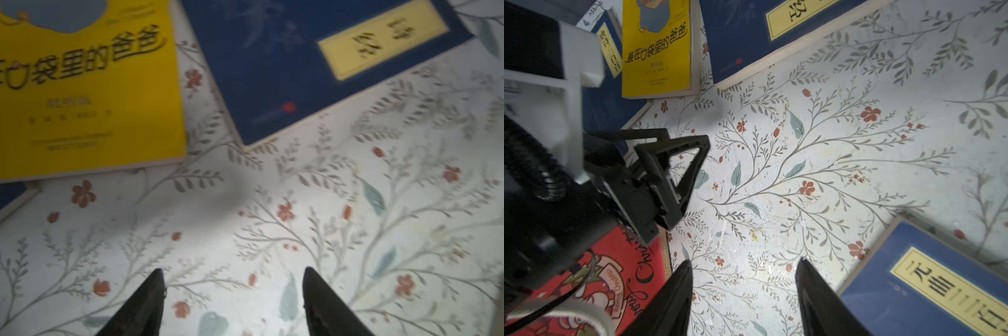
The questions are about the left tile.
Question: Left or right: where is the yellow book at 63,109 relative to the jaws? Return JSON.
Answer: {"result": "left"}

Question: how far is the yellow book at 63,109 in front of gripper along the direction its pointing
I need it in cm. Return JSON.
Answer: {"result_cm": 6.0}

